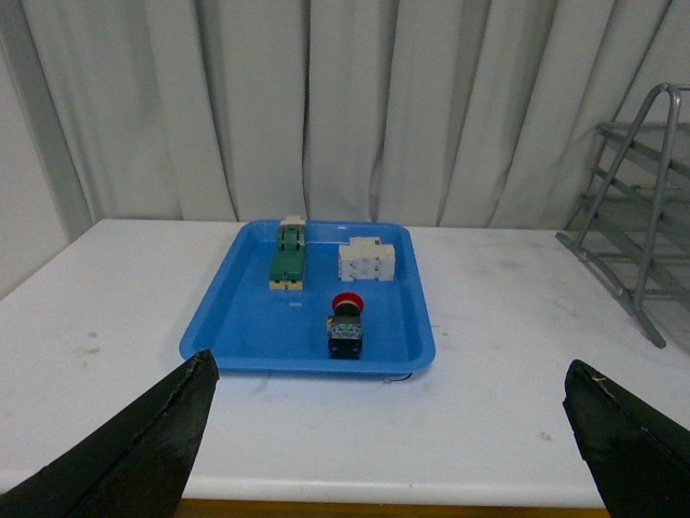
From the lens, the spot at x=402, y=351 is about 477 mm away.
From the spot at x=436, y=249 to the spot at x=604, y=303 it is 240 mm.
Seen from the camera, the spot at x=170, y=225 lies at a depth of 731 mm.
